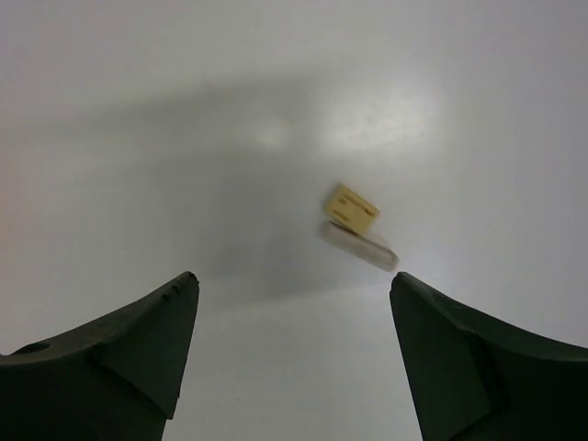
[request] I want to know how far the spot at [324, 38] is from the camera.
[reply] Close to 23.9 cm.
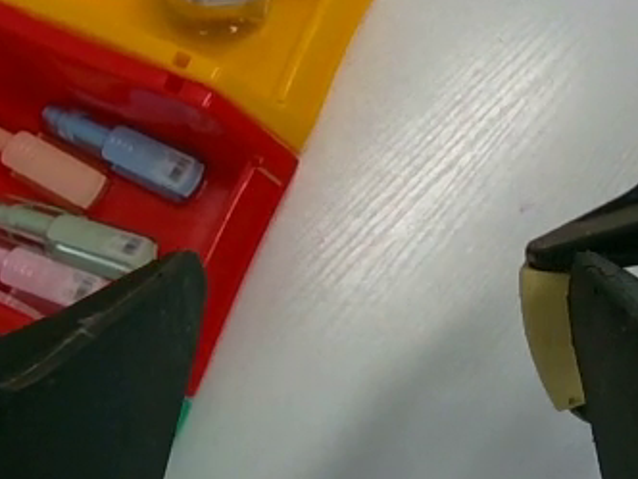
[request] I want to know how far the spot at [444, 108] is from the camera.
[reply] Close to 39.6 cm.
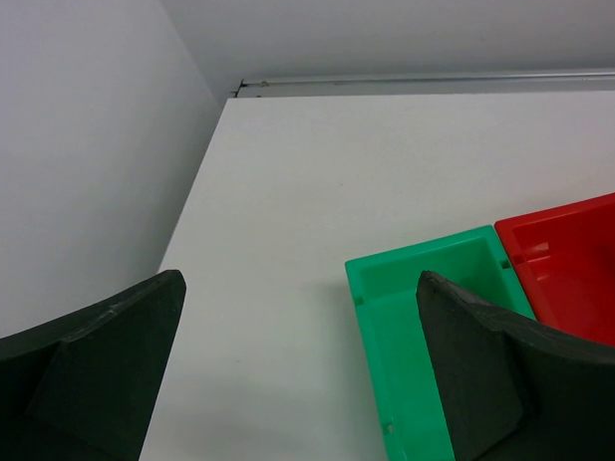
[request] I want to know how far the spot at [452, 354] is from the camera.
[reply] Close to 11.2 cm.
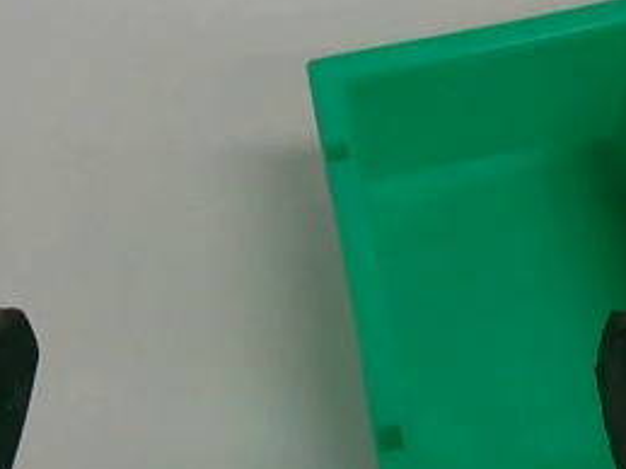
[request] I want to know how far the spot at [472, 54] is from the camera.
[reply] Close to 29.7 cm.
